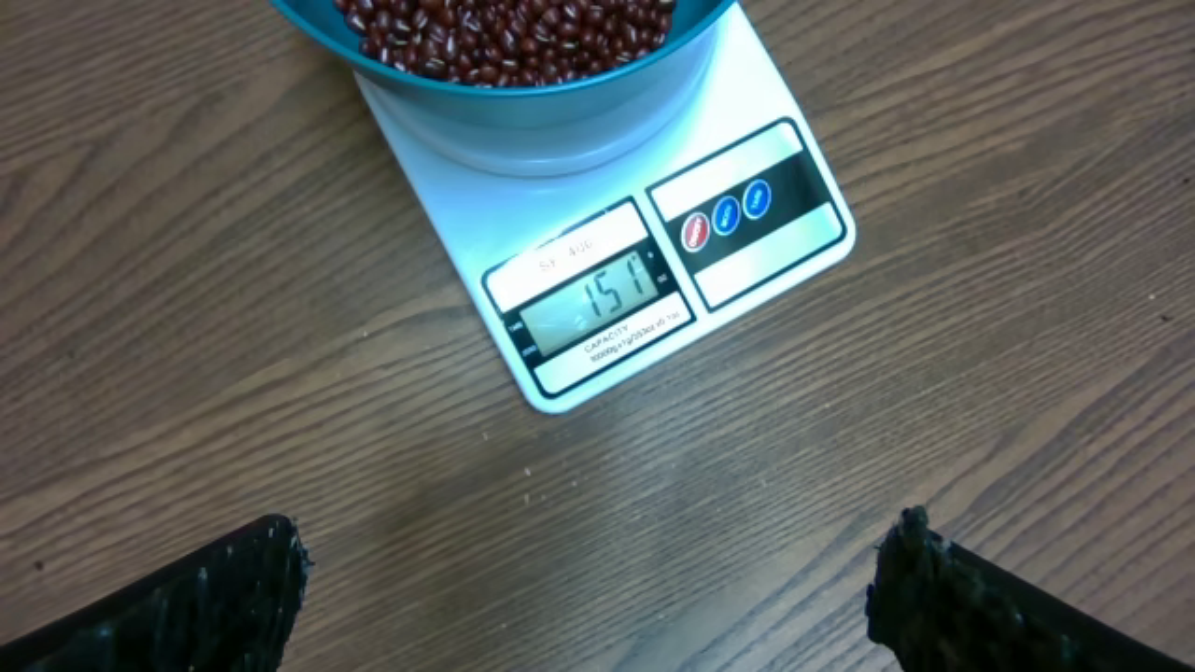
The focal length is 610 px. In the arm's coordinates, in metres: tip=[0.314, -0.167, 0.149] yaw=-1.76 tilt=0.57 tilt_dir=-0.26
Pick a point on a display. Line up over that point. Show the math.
Display: at (611, 290)
Where the gripper would land: (577, 464)
Gap right in the picture: about 0.011 m
Gap up in the picture: about 0.068 m
Picture right, in the arm's axes = (cos(yaw), sin(yaw)) = (cos(-1.76), sin(-1.76)) = (-0.188, -0.982)
Picture up, in the arm's axes = (-sin(yaw), cos(yaw)) = (0.982, -0.188)
Move = gap right * picture right + gap up * picture up = 0.011 * (-0.188, -0.982) + 0.068 * (0.982, -0.188) = (0.065, -0.024) m
Target = tip + move = (0.314, -0.167) + (0.065, -0.024) = (0.379, -0.191) m
Distance to move = sqrt(0.065^2 + (-0.024)^2) = 0.069 m
Lined up already (within 0.02 m)? 0.069 >= 0.02, so no
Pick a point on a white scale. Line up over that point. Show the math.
White scale: at (628, 224)
Where the gripper would land: (577, 464)
Gap right in the picture: about 0.018 m
Gap up in the picture: about 0.094 m
Picture right, in the arm's axes = (cos(yaw), sin(yaw)) = (cos(-1.76), sin(-1.76)) = (-0.188, -0.982)
Picture up, in the arm's axes = (-sin(yaw), cos(yaw)) = (0.982, -0.188)
Move = gap right * picture right + gap up * picture up = 0.018 * (-0.188, -0.982) + 0.094 * (0.982, -0.188) = (0.089, -0.035) m
Target = tip + move = (0.314, -0.167) + (0.089, -0.035) = (0.403, -0.202) m
Distance to move = sqrt(0.089^2 + (-0.035)^2) = 0.096 m
Lined up already (within 0.02 m)? 0.096 >= 0.02, so no
